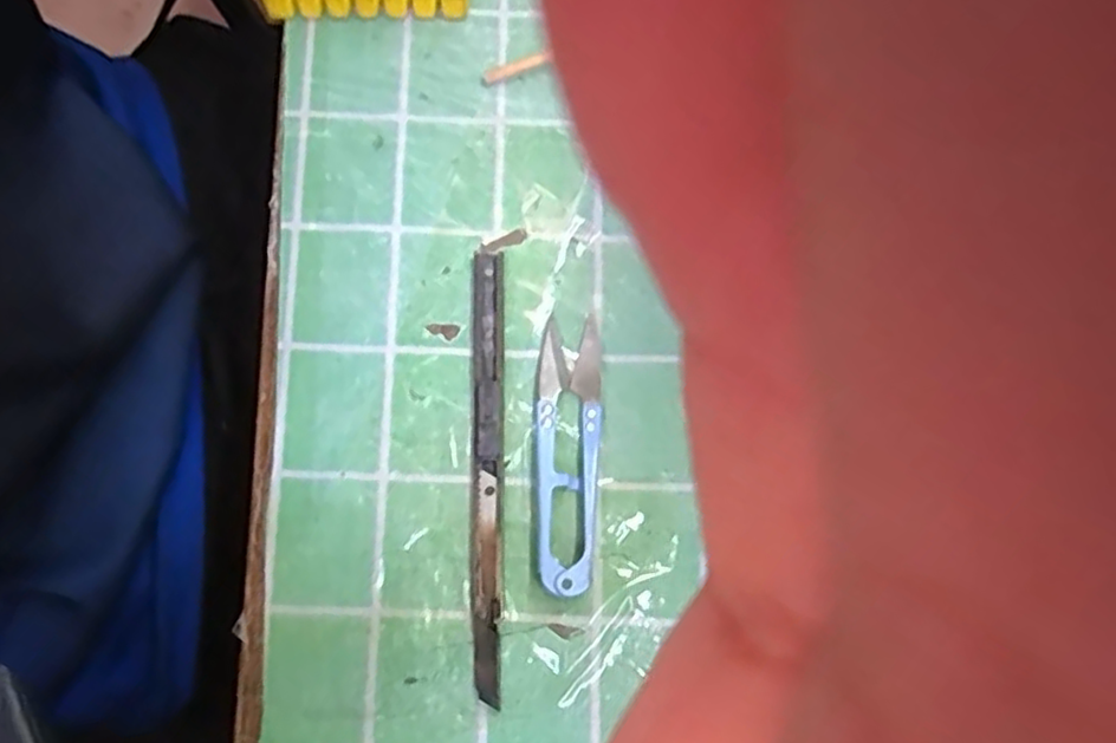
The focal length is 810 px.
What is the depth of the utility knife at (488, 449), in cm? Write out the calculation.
Edges: (488, 244), (485, 703)
Actual size across the view: about 16.5 cm
Apparent size = sqrt((488 - 485)^2 + (703 - 244)^2) = 459 px
Distance from the camera = focal length * actual size / apparent size = 810 * 16.5 / 459 = 29.1 cm
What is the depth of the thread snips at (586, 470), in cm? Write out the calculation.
Edges: (554, 317), (552, 597)
Actual size across the view: about 10.0 cm
Apparent size = sqrt((554 - 552)^2 + (597 - 317)^2) = 280 px
Distance from the camera = focal length * actual size / apparent size = 810 * 10.0 / 280 = 28.9 cm
